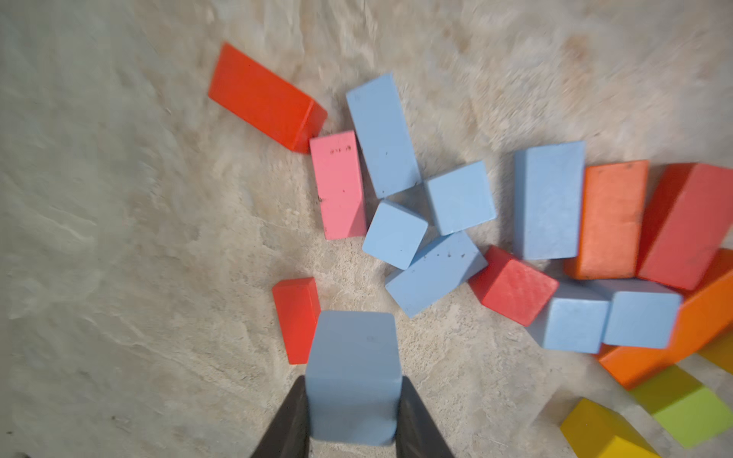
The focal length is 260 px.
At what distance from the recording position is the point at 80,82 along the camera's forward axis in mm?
179

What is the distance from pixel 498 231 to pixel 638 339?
0.085 m

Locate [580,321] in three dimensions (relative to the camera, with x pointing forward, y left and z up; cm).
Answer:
(13.8, -12.1, -4.1)

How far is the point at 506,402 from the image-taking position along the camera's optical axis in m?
0.186

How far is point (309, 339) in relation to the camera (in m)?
0.184

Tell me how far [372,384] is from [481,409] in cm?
16.4

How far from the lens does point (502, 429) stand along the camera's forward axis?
192 mm

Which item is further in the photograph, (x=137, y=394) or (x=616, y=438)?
(x=137, y=394)

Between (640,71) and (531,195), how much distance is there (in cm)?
7.7

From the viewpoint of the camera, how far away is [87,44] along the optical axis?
172 mm

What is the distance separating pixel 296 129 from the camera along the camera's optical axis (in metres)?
0.137

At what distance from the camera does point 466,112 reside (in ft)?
0.482

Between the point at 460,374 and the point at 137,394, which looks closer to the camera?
the point at 460,374

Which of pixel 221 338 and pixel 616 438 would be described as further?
pixel 221 338

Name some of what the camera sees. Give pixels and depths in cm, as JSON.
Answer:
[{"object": "small red block", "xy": [296, 319], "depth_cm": 18.1}]

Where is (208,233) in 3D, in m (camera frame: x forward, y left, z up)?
(0.192, 0.110, 0.005)

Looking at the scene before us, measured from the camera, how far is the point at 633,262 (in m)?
0.140

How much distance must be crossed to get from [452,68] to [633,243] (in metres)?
0.133
